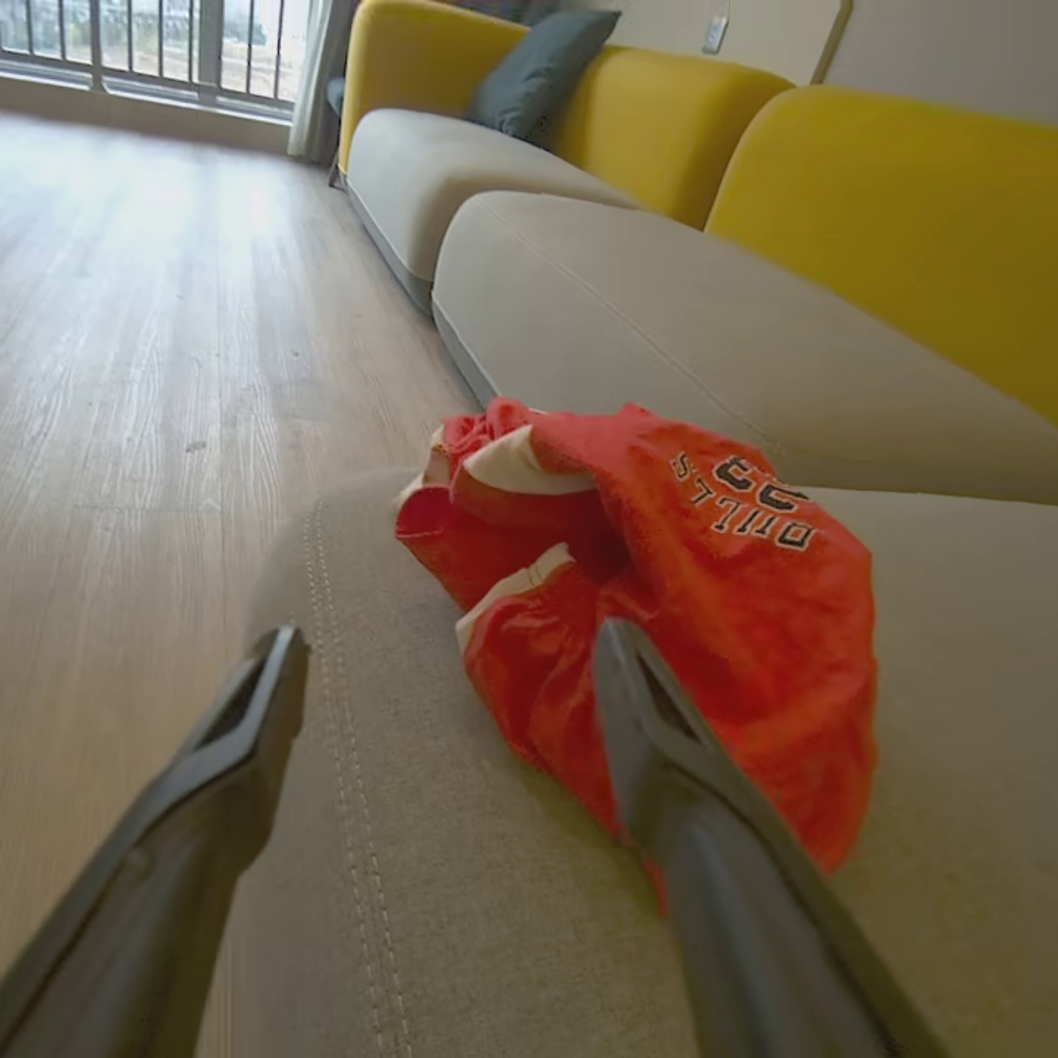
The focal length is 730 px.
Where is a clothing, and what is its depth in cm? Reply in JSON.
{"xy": [684, 588], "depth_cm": 22.2}
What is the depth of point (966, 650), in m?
0.36
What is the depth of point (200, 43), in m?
3.19
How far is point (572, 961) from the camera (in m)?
0.21
